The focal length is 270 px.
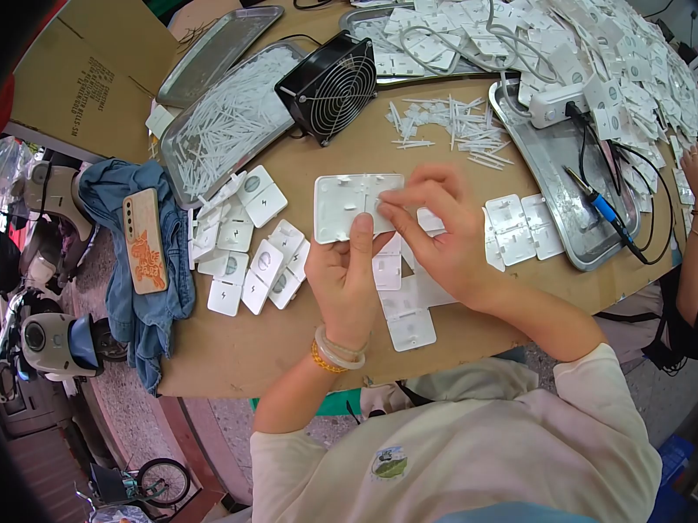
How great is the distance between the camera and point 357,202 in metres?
0.214

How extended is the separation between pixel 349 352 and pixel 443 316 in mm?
137

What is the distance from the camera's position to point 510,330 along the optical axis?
290mm

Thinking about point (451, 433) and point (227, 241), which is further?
point (227, 241)

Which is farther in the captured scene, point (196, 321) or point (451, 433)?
point (196, 321)

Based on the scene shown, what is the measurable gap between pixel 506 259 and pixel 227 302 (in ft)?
1.205

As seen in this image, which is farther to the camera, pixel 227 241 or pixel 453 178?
pixel 227 241

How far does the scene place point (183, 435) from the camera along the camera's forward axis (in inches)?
46.13

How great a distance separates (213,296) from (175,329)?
0.390 ft

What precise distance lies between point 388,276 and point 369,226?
11.1 cm

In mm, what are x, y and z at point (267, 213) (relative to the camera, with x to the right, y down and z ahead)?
(-106, -61, 328)

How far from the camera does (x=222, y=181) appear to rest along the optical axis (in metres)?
0.344

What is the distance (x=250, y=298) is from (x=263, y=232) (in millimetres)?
88

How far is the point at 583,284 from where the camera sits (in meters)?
0.272

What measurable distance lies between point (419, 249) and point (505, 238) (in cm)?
15.8

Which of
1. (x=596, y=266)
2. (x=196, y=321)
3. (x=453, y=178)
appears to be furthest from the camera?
(x=196, y=321)

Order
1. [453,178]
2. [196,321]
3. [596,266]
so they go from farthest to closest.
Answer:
[196,321], [596,266], [453,178]

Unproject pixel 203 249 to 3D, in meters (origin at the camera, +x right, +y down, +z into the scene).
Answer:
(-0.190, -0.016, 0.311)

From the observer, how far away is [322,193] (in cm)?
19.3

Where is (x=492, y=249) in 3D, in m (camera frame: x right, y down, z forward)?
(0.178, -0.015, 0.298)

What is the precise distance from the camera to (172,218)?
33.7 centimetres

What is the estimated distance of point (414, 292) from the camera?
0.309 m

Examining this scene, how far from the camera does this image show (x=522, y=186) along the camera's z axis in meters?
0.297
